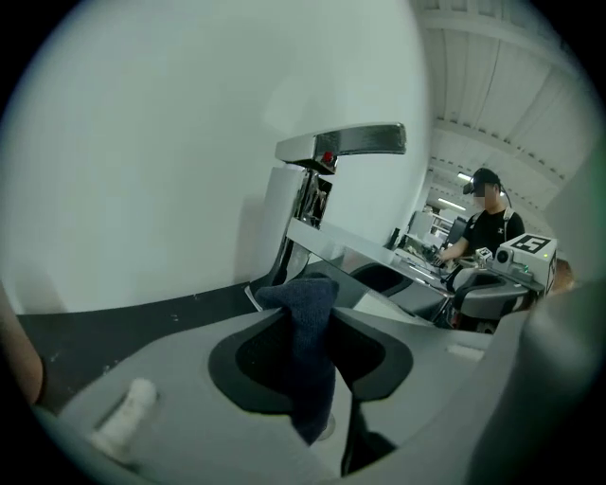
Relative to the camera, the faucet near (327, 188) sits at a depth of 115 mm.
In this photo, of pixel (280, 113) and the dark blue cloth near (308, 361), the one closer to the camera is the dark blue cloth near (308, 361).
The distance between the lens and pixel (229, 180) is 130 mm.
Pixel (185, 239) is at a depth of 118 mm.
The distance from the camera to pixel (329, 307) comes out to 96 mm.
From the lens, pixel (301, 192) is about 103 mm away.
